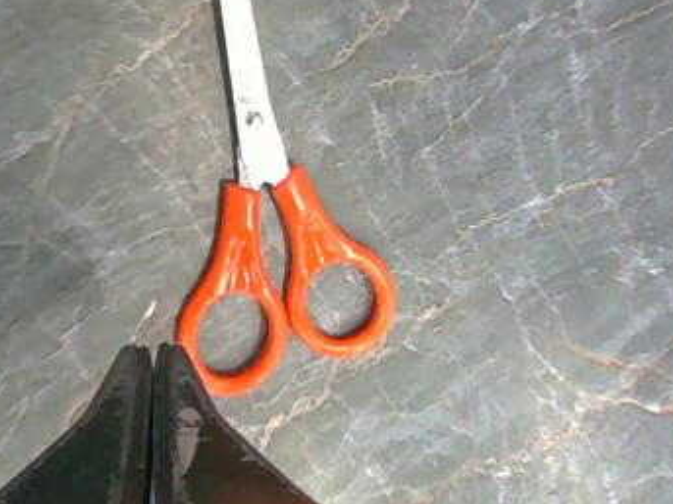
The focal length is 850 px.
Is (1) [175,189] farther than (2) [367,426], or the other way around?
(2) [367,426]

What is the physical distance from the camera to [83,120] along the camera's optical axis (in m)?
0.154

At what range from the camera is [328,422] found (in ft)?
0.660

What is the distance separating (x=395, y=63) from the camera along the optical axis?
17.9cm

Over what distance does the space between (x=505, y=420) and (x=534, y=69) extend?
3.43 inches

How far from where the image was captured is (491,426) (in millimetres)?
223

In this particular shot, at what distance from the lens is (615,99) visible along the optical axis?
205mm

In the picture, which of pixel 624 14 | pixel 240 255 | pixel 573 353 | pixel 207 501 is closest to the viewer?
pixel 207 501

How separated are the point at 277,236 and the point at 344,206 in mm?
16

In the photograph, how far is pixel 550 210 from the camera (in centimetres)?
20.8

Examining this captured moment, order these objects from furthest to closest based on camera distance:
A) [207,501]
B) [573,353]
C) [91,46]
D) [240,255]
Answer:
1. [573,353]
2. [240,255]
3. [91,46]
4. [207,501]

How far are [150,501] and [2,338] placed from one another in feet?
0.295

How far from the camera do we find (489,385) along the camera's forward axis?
0.717 feet

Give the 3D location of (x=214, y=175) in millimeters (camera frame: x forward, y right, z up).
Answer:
(169, -25, 15)

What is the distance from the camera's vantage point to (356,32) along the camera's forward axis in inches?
6.80

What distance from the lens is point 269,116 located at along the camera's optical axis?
169 mm

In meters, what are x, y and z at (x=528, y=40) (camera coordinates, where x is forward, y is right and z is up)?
(0.191, 0.039, 0.045)

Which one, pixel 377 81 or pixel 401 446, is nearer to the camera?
pixel 377 81

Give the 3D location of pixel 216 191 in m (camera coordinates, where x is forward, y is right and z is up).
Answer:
(0.171, -0.024, 0.012)

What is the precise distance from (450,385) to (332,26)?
9.2 cm

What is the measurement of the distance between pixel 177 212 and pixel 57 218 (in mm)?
24

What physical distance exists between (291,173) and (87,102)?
0.044 meters

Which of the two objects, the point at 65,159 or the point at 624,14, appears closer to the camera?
the point at 65,159
